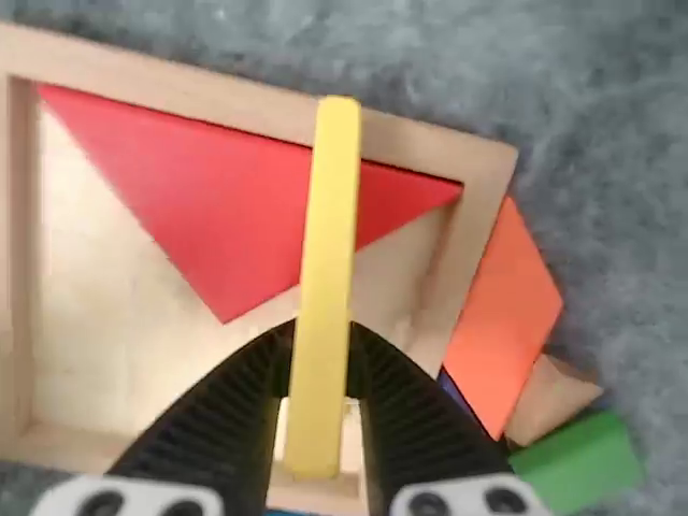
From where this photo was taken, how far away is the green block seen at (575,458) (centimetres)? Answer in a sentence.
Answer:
By my estimate, the green block seen at (575,458) is 13.7 centimetres from the camera.
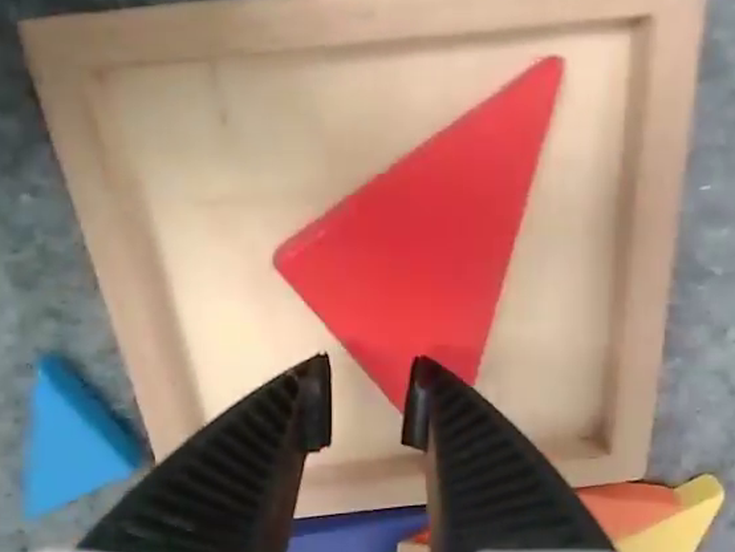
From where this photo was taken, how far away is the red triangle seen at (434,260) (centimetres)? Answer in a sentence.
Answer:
By my estimate, the red triangle seen at (434,260) is 13.1 centimetres from the camera.
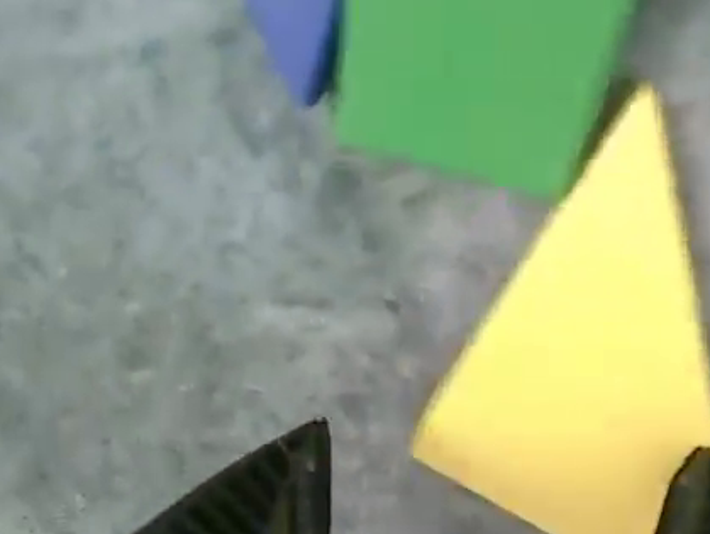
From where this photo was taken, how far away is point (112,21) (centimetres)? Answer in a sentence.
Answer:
By my estimate, point (112,21) is 12.4 centimetres from the camera.
